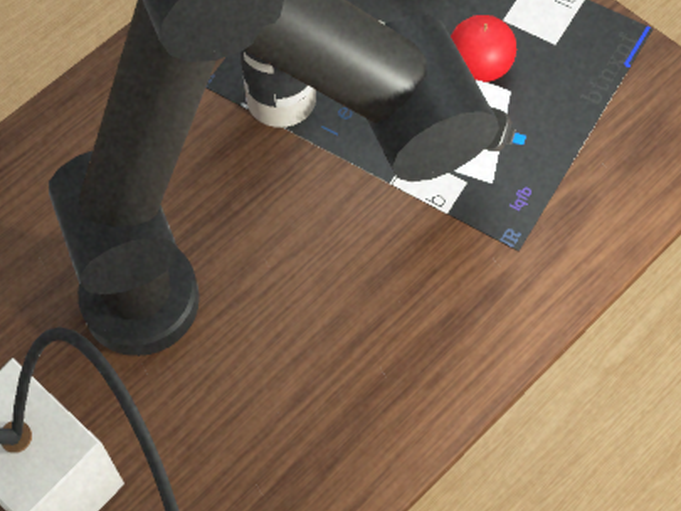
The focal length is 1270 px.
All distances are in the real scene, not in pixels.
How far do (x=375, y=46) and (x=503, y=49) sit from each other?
1.437ft

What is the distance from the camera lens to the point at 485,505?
2.07m

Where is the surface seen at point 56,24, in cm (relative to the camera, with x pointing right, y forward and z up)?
(-56.5, 247.9, 45.9)

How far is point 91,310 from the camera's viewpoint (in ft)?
4.01

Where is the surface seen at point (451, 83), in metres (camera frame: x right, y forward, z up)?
(0.083, 0.945, 0.128)

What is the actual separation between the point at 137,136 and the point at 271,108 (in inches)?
14.77

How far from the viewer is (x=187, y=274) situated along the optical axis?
123.9cm

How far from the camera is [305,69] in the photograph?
0.90 meters

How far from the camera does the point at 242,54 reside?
4.130 feet

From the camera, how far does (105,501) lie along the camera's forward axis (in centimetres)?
117.4

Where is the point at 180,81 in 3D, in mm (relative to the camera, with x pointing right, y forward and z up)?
(-115, 904, 125)

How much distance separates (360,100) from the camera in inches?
36.70

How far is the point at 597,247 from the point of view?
4.226 ft

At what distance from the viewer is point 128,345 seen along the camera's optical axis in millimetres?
1212
